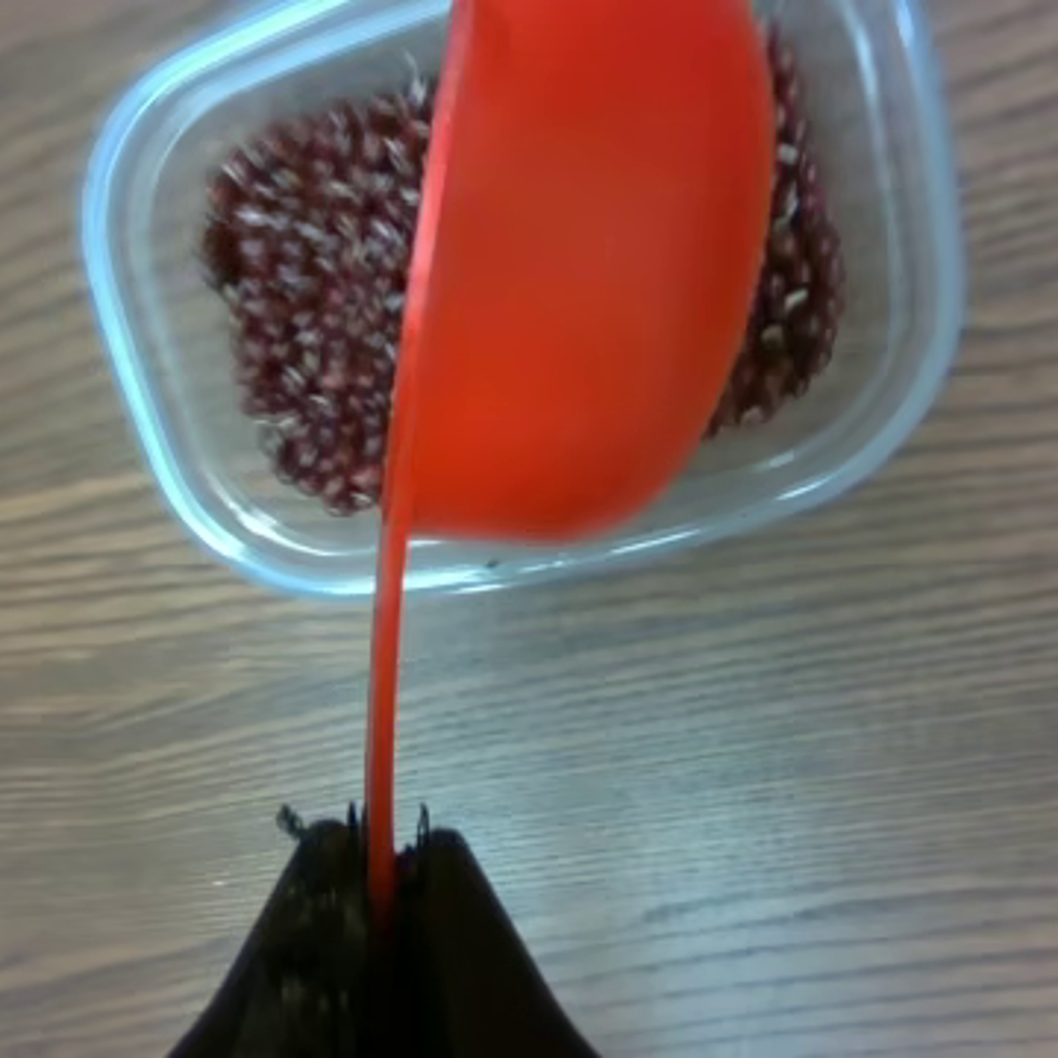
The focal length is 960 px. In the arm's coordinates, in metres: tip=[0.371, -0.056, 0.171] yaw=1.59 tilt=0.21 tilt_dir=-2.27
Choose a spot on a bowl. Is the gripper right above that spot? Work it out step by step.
Bowl: pixel (310, 54)
Where the gripper would land: (492, 552)
Error right in the picture ≈ -0.037 m
Error up in the picture ≈ 0.094 m
Picture right, in the arm's axes = (cos(yaw), sin(yaw)) = (cos(1.59), sin(1.59)) = (-0.019, 1.000)
Picture up, in the arm's axes = (-sin(yaw), cos(yaw)) = (-1.000, -0.019)
Move = error right · picture right + error up · picture up = -0.037 · (-0.019, 1.000) + 0.094 · (-1.000, -0.019) = (-0.093, -0.039) m
New position = tip + move = (0.371, -0.056) + (-0.093, -0.039) = (0.278, -0.095) m
Length of the move = √((-0.093)² + (-0.039)²) = 0.101 m
Lined up (within 0.02 m)? 0.101 ≥ 0.02, so no
